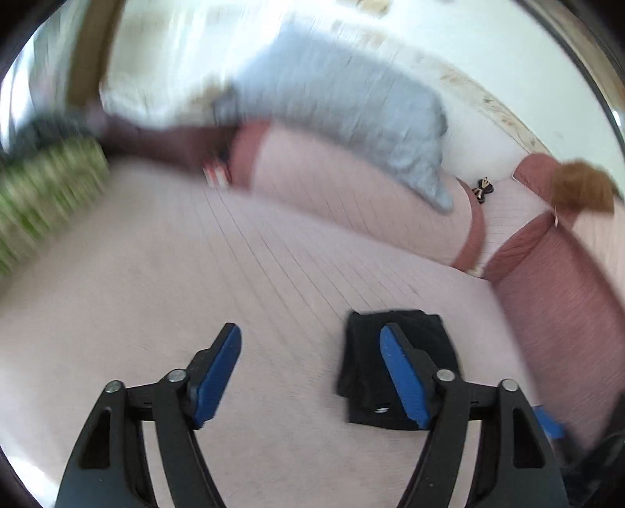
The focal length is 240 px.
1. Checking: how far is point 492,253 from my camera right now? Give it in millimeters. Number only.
607
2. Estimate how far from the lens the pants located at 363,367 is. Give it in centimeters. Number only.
25.4
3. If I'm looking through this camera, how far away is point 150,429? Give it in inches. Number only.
6.2
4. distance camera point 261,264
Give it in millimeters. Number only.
393
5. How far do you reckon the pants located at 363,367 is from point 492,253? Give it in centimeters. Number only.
64.4
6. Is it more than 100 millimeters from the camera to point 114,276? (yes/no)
yes
